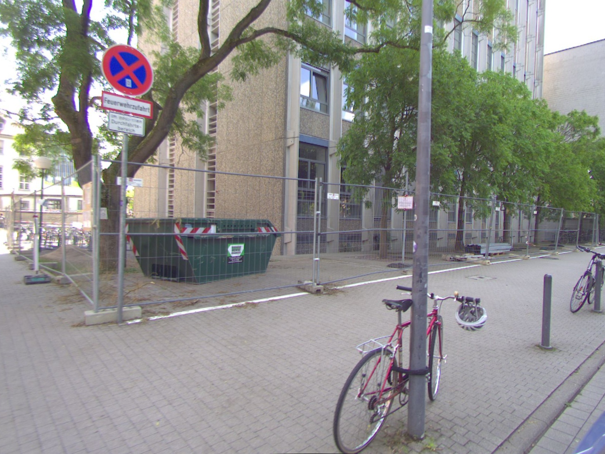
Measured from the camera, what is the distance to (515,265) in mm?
11271

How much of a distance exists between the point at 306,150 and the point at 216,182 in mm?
5500

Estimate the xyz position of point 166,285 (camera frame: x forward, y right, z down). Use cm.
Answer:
(697, -248, 103)

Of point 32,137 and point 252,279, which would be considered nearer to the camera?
point 252,279

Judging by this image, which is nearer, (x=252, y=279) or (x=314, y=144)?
(x=252, y=279)

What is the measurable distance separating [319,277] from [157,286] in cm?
321

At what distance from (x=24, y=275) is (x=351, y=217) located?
14.2 metres

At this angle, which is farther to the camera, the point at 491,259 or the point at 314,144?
the point at 314,144

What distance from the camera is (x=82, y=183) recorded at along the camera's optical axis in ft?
32.2

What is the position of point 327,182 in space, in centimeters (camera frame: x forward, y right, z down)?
(686, 46, -78)

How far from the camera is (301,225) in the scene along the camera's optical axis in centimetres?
1753

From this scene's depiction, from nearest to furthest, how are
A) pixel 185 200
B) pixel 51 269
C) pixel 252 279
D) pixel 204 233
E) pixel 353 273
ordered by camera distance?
pixel 204 233 < pixel 252 279 < pixel 353 273 < pixel 51 269 < pixel 185 200

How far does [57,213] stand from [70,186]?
99.5ft

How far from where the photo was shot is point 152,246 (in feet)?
24.2

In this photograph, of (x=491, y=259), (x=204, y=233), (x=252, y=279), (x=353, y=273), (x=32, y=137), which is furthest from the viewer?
(x=32, y=137)

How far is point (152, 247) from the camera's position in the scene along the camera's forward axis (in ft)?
24.2

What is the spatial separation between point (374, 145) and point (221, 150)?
11.9 meters

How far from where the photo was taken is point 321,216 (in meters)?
6.73

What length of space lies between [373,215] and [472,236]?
13.4m

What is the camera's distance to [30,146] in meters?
17.5

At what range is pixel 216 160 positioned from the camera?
70.2ft

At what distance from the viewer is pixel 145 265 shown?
311 inches

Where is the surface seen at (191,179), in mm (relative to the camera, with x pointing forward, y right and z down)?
(23762, -6910, -2884)
